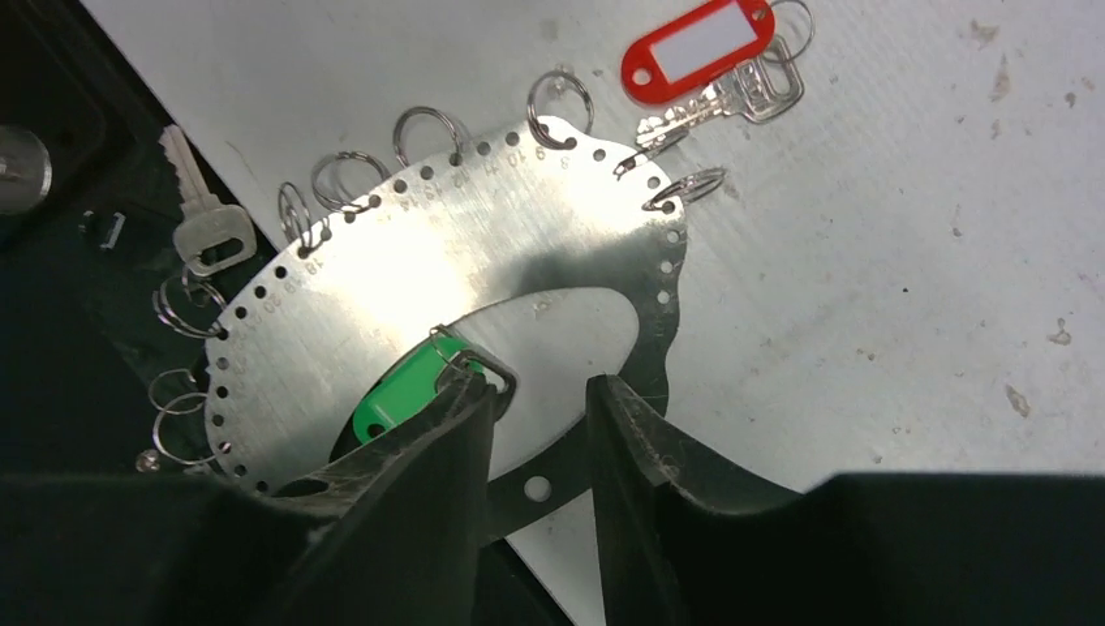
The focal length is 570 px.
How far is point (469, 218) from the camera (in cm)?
18.4
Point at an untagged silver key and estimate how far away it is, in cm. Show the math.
Location: (216, 224)
Edges: (163, 133), (229, 266)
Span in the image = sqrt((229 - 163)^2 + (266 - 133)^2) = 148 px
Physical span ≈ 5.1 cm
Depth = focal length * physical span / span in the image = 570 * 5.1 / 148 = 19.6 cm
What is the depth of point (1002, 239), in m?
0.172
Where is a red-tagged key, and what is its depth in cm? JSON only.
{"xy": [716, 35], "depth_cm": 17.3}
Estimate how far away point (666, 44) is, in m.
0.174
